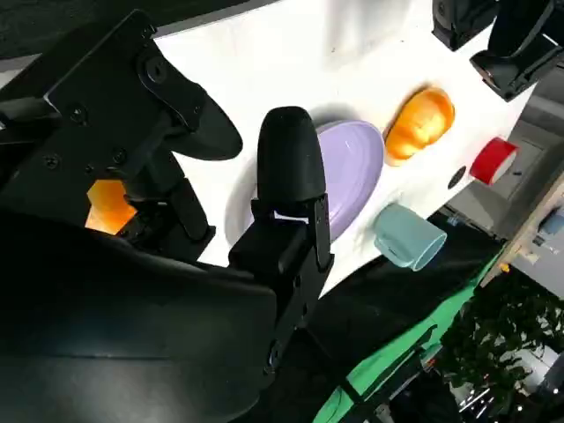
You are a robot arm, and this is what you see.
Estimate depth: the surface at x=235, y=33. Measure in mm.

222 mm

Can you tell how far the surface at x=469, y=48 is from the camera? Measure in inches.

16.6 in

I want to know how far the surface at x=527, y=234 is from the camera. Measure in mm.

1895 mm

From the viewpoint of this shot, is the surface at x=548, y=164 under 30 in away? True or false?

false

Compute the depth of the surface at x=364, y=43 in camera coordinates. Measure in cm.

30.1 cm

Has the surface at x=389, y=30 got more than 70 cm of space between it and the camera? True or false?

false

